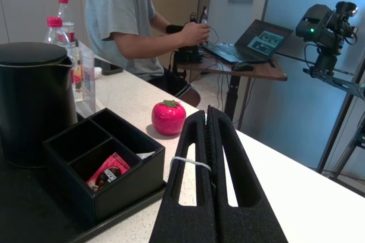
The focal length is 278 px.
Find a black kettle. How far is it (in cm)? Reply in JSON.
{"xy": [30, 98], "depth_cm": 42.2}
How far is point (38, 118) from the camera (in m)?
0.440
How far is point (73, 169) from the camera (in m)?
0.404
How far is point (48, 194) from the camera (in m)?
0.425
